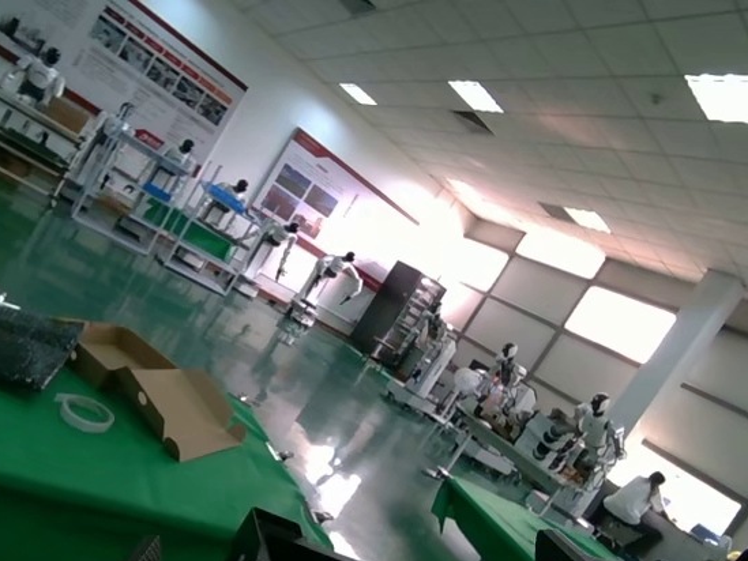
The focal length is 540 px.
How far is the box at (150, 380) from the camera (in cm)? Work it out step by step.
Actual size ≈ 41.1 cm
Edge pixels: (84, 323), (227, 448)
Size in the image = sqrt((227 - 84)^2 + (448 - 323)^2) = 190 px
Depth = focal length * actual size / size in the image = 540 * 41.1 / 190 = 116.8 cm
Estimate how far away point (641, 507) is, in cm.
624.9
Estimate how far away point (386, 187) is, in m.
9.302
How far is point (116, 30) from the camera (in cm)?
700.0
